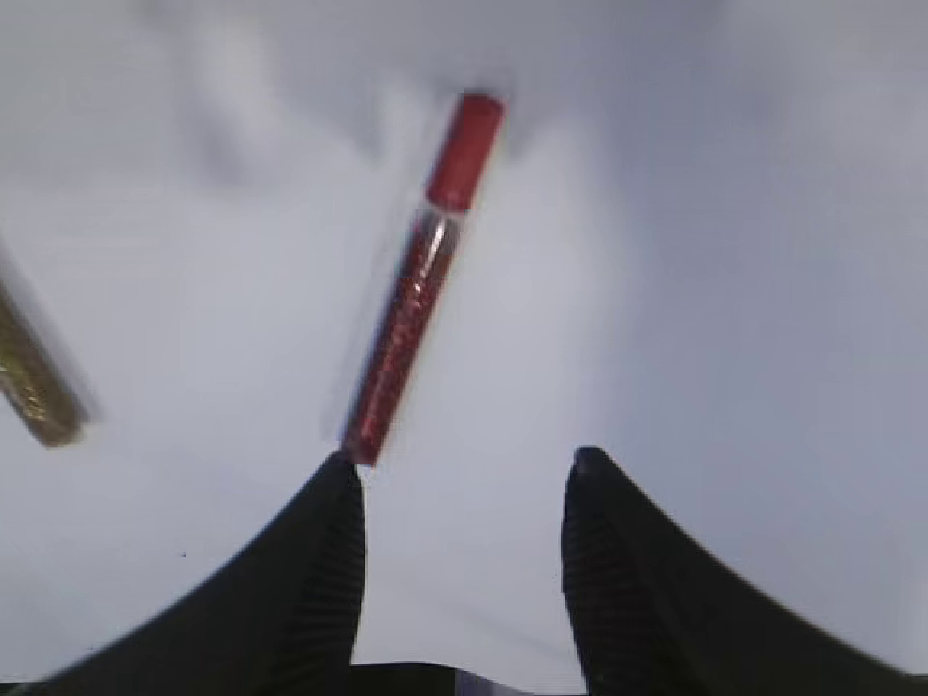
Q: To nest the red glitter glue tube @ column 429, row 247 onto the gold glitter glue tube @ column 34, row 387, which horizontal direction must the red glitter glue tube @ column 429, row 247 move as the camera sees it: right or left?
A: left
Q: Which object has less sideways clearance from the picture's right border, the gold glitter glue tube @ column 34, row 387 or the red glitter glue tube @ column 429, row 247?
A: the red glitter glue tube
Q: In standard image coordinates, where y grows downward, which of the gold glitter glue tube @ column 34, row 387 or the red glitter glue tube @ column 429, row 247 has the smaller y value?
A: the red glitter glue tube
